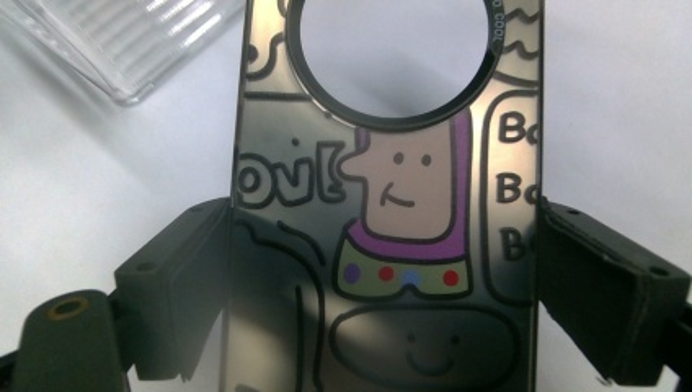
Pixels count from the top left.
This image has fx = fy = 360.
* **the plate at (389, 203) depth:** 78mm
* **dist the surface at (314, 262) to the plate at (389, 203):** 21mm
* **far object the surface at (531, 298) vs the surface at (541, 347):** The surface at (541, 347)
* **the surface at (629, 250) z distance from camera:** 65mm
* **depth of the surface at (191, 98):** 158mm
* **the surface at (242, 240) camera distance:** 80mm
* **depth at the surface at (314, 262):** 79mm
* **the surface at (183, 17) z distance from camera:** 162mm
